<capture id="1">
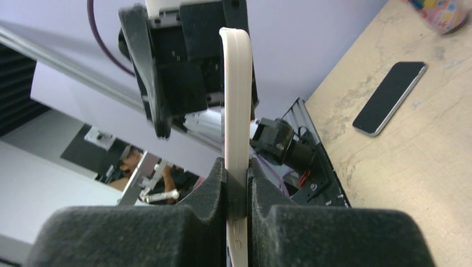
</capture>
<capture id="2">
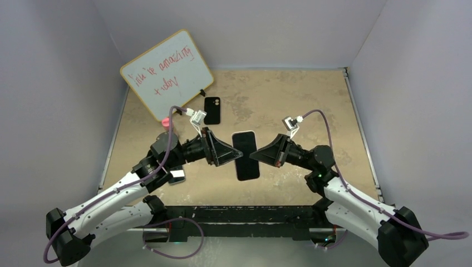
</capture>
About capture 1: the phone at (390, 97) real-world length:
146 mm.
